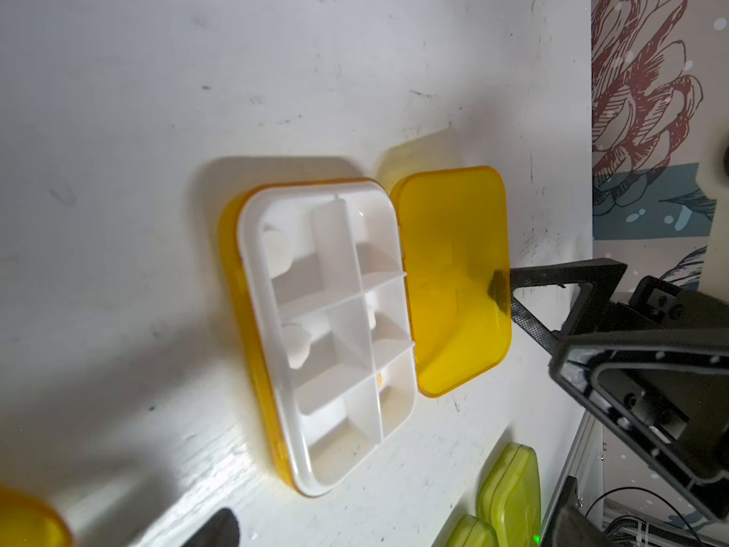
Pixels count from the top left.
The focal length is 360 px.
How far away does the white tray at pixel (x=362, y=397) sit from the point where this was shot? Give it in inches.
About 5.6 inches.
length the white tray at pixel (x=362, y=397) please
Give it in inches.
About 3.9 inches.
